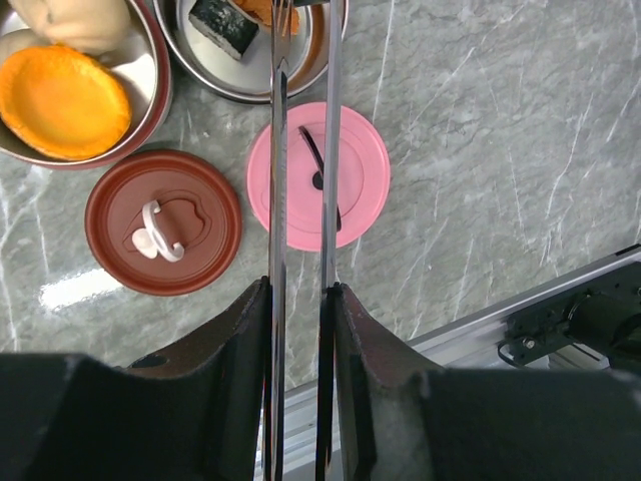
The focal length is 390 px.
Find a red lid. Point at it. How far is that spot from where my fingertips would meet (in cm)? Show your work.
Where the fingertips would meet: pixel (303, 289), depth ≈ 14.9 cm
Red lid: pixel (196, 217), depth ≈ 30.4 cm
Ahead = object depth − fingertip depth = 30.4 − 14.9 = 15.5 cm
Right of the fingertips ≈ -8.9 cm
Down from the fingertips ≈ -3.7 cm
Straight-line distance = √(ahead² + right² + down²) = √(15.5² + (-8.9)² + (-3.7)²) = 18.3 cm
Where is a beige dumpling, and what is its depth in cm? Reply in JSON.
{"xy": [92, 27], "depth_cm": 20.6}
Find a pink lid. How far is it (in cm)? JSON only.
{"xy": [364, 160], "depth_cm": 32.8}
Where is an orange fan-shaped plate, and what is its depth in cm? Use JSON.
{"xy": [63, 102], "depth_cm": 21.7}
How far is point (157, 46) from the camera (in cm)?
21.5
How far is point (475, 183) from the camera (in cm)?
38.5
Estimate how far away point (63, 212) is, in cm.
29.2
